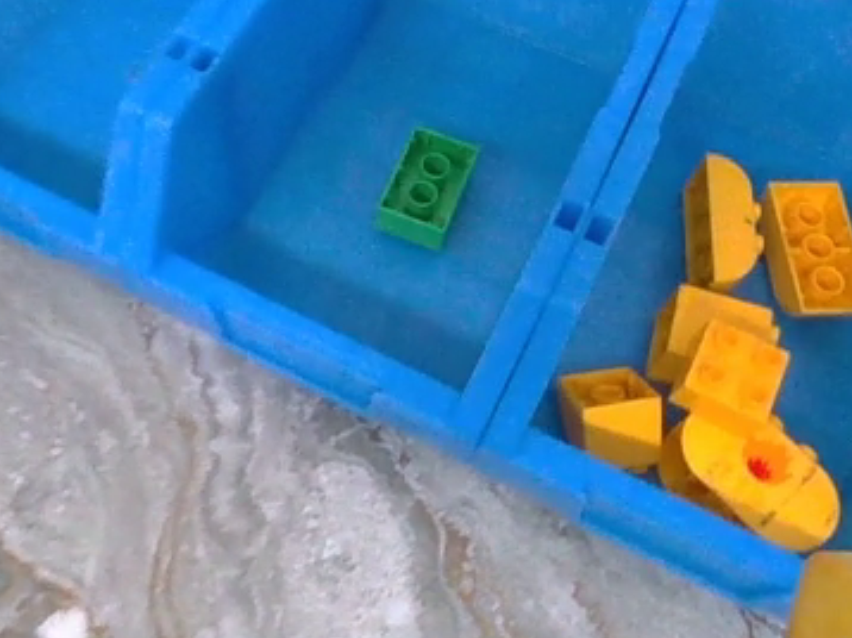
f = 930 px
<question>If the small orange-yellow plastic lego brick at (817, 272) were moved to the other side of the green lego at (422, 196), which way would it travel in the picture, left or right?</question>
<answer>Left</answer>
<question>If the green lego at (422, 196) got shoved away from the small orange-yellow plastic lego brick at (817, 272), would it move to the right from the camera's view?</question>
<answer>No</answer>
